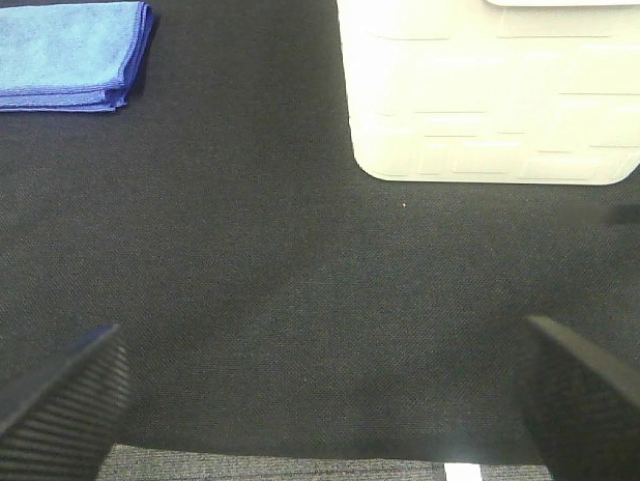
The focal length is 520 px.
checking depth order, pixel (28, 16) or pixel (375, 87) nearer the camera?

pixel (375, 87)

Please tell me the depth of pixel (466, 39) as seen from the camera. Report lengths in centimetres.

28.3

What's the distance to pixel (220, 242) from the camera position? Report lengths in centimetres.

39.5

